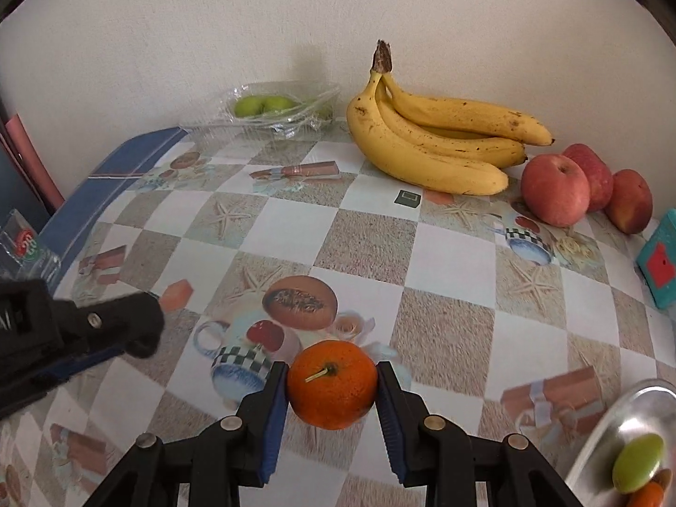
1. Which sits further from the lens, the green fruit at [251, 105] or the orange at [331, 402]?
the green fruit
2. how wide would u say the orange at [331, 402] is
Report lengths in cm. Roughly is fine. Spell it out.
four centimetres
